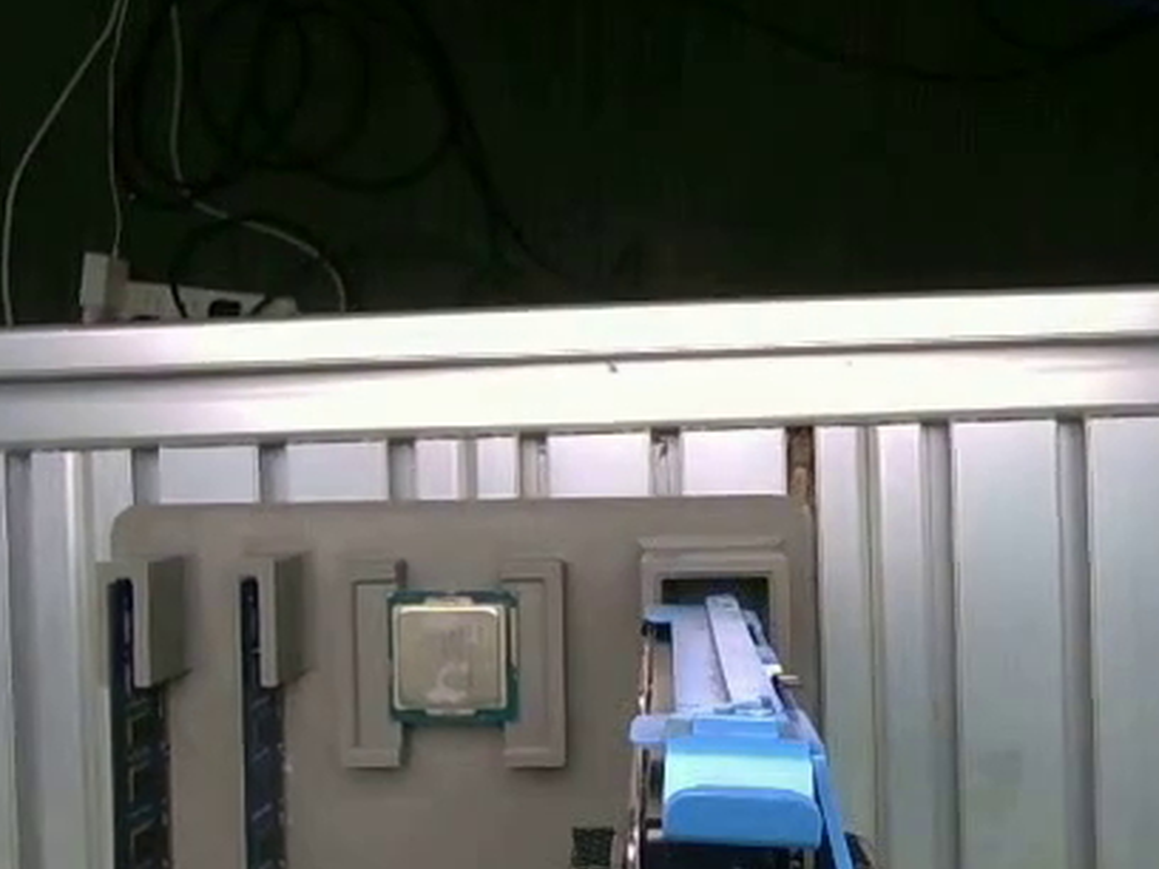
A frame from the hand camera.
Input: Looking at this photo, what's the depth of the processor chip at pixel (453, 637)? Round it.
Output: The range from the camera to the processor chip at pixel (453, 637) is 0.32 metres.
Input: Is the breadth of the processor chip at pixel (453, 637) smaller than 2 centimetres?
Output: Nope.
